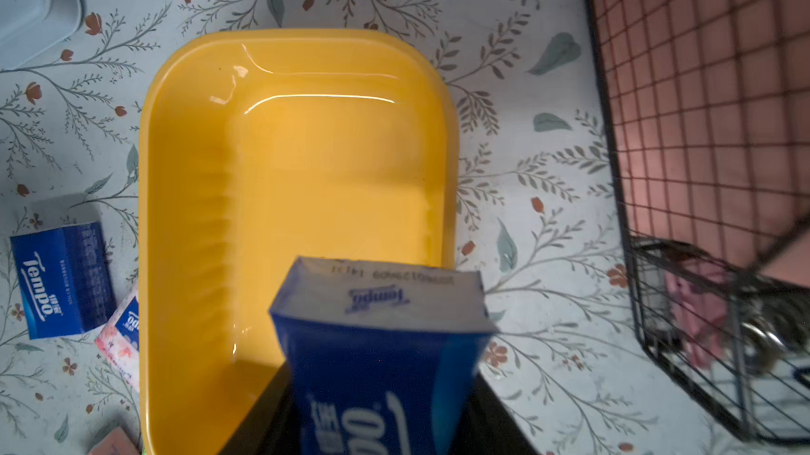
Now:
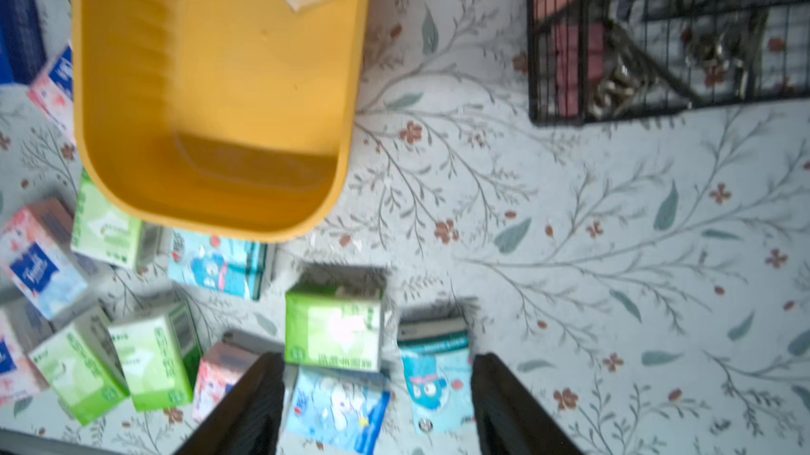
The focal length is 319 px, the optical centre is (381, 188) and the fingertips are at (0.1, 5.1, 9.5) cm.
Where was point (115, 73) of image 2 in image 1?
[181, 342]
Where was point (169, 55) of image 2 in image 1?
[228, 286]
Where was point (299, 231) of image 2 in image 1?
out of view
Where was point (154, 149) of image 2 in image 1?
[213, 392]
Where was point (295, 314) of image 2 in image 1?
out of view
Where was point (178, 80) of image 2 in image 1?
[237, 308]
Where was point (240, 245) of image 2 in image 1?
out of view
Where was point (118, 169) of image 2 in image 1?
[177, 447]
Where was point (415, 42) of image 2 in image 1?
[491, 258]
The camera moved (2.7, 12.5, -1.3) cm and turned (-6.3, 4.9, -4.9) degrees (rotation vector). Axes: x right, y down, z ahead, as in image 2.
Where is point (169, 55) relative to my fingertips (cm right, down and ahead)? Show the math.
Match in image 1: (228, 286)
Lens distortion: small, but non-square pixels can throw off triangulation
Estimated depth ≈ 23.4 cm
Right of the camera ≈ -15.6 cm
Down from the camera ≈ -9.1 cm
Offset = (right, down, depth) - fingertips = (-15.6, -9.1, 23.4) - (0.1, 5.1, 9.5) = (-15.7, -14.2, 13.9) cm
Between the fingers? no
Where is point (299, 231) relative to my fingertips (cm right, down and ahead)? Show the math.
Match in image 1: out of view, so can't triangulate
Estimated depth ≈ 19.0 cm
Right of the camera ≈ -4.9 cm
Down from the camera ≈ 2.4 cm
Offset = (right, down, depth) - fingertips = (-4.9, 2.4, 19.0) - (0.1, 5.1, 9.5) = (-5.0, -2.7, 9.5) cm
Between the fingers? no
